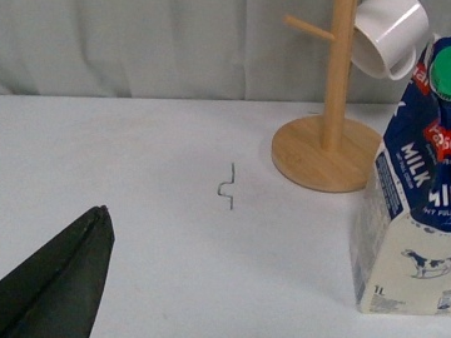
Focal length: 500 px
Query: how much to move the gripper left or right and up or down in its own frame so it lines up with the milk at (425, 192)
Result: right: 9.2 centimeters, down: 13.0 centimeters
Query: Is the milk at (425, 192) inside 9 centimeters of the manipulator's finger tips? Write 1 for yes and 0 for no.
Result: 0
